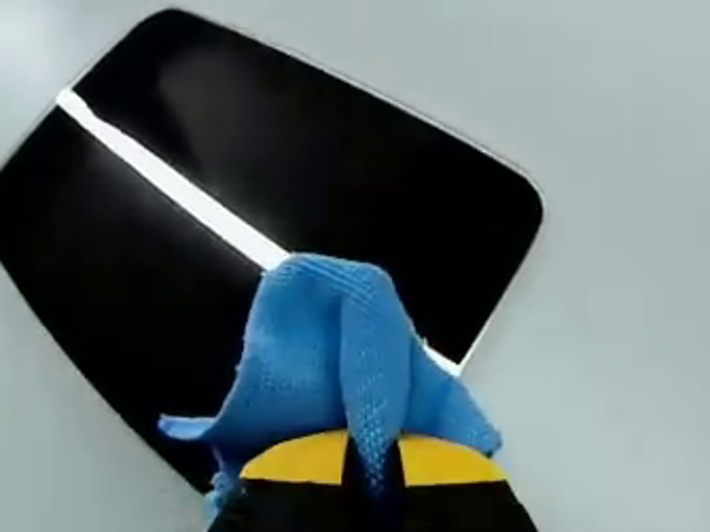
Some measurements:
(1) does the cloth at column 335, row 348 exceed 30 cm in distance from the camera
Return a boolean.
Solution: False
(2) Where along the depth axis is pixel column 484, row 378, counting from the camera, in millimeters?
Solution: The estimated depth of pixel column 484, row 378 from the camera is 142 mm.
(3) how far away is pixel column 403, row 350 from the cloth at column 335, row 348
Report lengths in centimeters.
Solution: Measured point to point, the cloth at column 335, row 348 and pixel column 403, row 350 are 1.8 cm apart.
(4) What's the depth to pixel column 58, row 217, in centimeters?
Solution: The z-distance from the camera to pixel column 58, row 217 is 16.6 cm.
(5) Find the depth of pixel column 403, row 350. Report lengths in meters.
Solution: Measured from the camera, pixel column 403, row 350 is 0.116 m away.
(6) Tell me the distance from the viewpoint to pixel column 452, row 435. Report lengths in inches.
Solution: Looking through the camera, pixel column 452, row 435 is about 4.5 in away.
